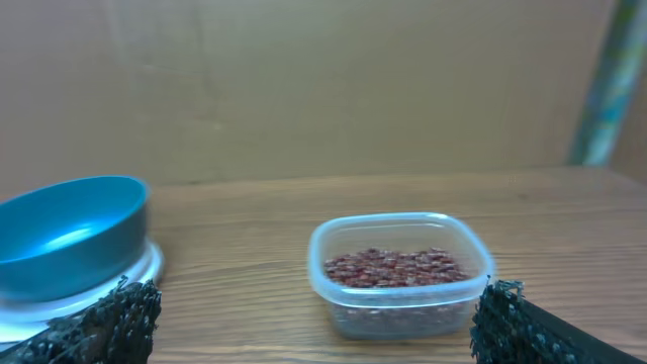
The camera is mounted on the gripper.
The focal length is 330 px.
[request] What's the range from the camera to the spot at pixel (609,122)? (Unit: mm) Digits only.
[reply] 599
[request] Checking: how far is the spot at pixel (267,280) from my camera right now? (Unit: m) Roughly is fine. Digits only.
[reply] 0.38
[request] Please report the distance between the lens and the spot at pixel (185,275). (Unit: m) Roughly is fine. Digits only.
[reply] 0.39
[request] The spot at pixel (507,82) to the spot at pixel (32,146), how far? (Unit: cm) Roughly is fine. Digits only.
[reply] 87
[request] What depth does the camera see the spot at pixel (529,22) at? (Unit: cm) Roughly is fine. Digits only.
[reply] 53
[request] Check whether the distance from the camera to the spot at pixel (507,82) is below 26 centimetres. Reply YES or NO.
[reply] NO
